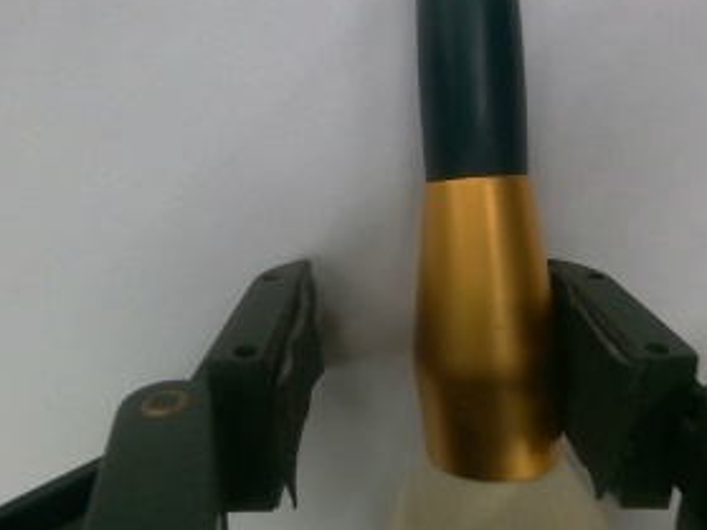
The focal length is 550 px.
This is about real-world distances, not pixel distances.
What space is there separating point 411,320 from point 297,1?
63mm

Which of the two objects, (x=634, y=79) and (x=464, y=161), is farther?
(x=634, y=79)

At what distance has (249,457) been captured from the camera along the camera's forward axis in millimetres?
68

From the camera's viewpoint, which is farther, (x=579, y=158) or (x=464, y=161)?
(x=579, y=158)

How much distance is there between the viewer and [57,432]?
4.58 inches

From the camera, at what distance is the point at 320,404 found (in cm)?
11.3

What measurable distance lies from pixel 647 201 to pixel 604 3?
0.121 feet

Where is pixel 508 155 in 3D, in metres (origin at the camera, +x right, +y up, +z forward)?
(0.021, 0.015, 0.075)

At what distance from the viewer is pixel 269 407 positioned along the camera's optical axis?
6.6 cm

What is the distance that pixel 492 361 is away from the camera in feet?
0.24

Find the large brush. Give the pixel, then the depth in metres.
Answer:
(482, 333), 0.073 metres

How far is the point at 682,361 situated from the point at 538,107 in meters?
0.06

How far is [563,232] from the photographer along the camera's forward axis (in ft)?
0.34

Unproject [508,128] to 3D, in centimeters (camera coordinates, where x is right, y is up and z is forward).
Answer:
(2.1, 1.9, 7.5)

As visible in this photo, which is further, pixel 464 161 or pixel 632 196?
pixel 632 196

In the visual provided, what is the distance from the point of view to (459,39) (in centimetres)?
7.6

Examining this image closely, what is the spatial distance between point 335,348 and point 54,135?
67 mm

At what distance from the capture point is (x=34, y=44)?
0.10 m
